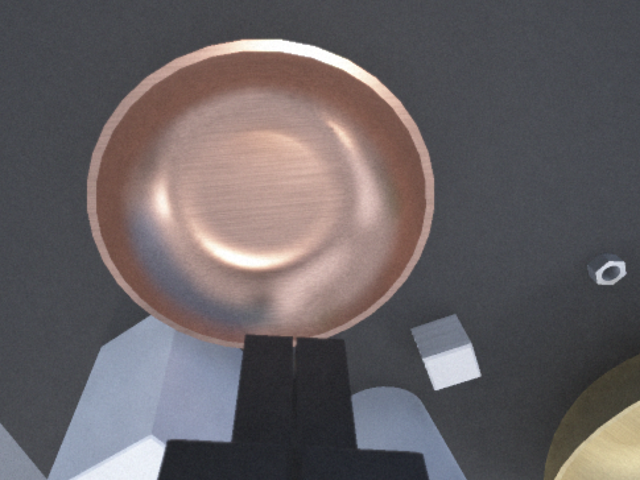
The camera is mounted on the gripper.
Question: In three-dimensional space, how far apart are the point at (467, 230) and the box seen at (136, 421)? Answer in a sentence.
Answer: A straight line from the point at (467, 230) to the box seen at (136, 421) would be 156 mm long.

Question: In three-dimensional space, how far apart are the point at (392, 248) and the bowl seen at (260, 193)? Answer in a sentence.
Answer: A straight line from the point at (392, 248) to the bowl seen at (260, 193) would be 58 mm long.

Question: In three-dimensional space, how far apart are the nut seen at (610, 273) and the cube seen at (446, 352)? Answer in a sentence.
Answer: A straight line from the nut seen at (610, 273) to the cube seen at (446, 352) would be 86 mm long.

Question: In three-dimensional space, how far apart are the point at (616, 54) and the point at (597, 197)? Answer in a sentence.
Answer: A straight line from the point at (616, 54) to the point at (597, 197) would be 60 mm long.

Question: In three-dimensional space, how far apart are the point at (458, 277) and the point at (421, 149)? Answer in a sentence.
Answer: A straight line from the point at (458, 277) to the point at (421, 149) would be 89 mm long.

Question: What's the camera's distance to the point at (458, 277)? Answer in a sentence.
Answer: From where the picture was taken, the point at (458, 277) is about 232 mm away.

